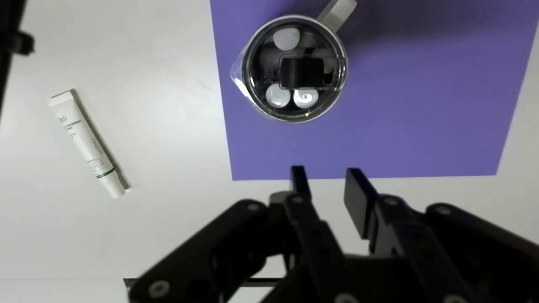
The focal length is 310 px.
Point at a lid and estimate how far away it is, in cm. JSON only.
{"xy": [300, 73], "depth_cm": 24.8}
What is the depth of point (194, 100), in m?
0.36
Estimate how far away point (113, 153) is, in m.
0.40
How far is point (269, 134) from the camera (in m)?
0.37
